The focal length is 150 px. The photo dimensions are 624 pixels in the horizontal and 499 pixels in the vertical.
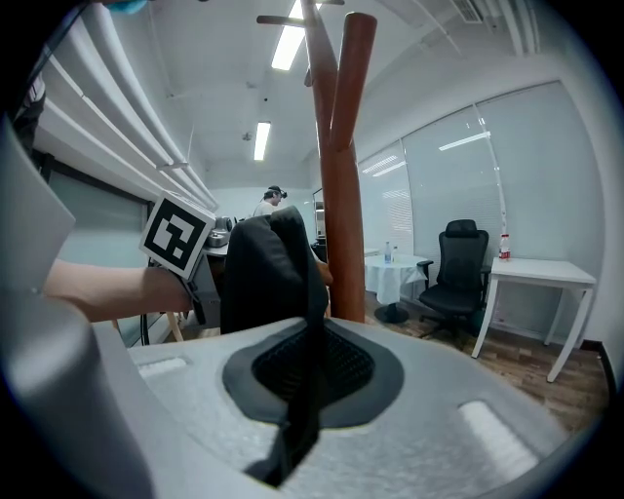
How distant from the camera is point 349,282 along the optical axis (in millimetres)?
113

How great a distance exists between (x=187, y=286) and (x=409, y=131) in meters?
2.62

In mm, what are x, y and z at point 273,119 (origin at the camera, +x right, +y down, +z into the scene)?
(-797, -2537, 2350)

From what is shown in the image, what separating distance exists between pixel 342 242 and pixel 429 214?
6.721 ft

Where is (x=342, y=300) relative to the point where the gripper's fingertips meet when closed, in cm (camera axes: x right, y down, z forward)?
(3.1, -0.8, 1.1)

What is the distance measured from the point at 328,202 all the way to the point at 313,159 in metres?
4.97

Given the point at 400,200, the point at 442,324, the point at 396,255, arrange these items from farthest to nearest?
the point at 400,200 → the point at 396,255 → the point at 442,324

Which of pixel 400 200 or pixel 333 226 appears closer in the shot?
pixel 333 226

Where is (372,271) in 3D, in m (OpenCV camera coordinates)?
(0.604, 0.252, 1.432)

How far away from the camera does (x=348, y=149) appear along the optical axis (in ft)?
0.34

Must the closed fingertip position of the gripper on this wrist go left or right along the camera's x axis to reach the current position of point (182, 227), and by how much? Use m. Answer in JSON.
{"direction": "left", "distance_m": 0.120}

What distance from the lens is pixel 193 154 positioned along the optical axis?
2.38 m

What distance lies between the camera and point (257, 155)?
2.71m

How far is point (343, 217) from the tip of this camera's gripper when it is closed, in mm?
81

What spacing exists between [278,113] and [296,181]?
2.32 meters

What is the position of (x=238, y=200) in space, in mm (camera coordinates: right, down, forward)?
(-2119, -1311, 3808)

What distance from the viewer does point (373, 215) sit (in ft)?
7.89

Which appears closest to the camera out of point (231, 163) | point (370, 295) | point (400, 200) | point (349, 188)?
point (349, 188)

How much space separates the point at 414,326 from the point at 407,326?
9.0cm

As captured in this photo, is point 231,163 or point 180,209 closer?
point 180,209

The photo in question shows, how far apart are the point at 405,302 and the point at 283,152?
4.48 m

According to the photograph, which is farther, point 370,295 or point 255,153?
point 255,153

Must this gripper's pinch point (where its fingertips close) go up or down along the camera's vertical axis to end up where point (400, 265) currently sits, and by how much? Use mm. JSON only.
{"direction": "down", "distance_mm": 134}

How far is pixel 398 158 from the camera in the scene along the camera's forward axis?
180.6cm

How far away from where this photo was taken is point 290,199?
4.43 metres

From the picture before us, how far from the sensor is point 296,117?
7.851 ft

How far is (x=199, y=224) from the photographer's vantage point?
0.12 metres
